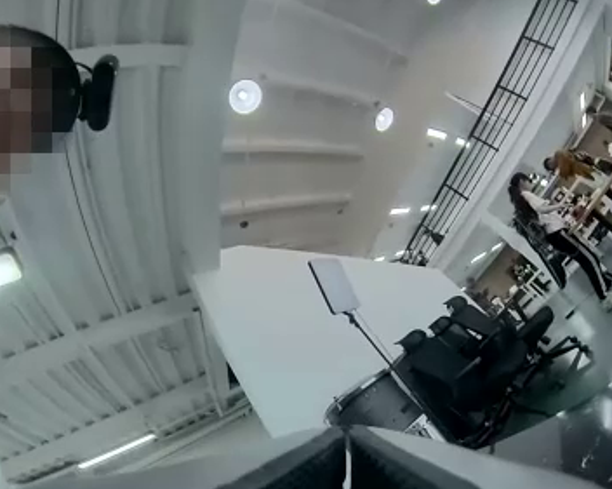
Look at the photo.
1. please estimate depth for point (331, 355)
About 78.6 in from the camera.
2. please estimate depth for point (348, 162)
About 303.0 in from the camera.
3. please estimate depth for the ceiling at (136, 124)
About 58.5 in from the camera.
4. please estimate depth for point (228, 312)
About 80.0 in from the camera.
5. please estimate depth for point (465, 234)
About 233.4 in from the camera.
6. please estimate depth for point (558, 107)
About 150.0 in from the camera.
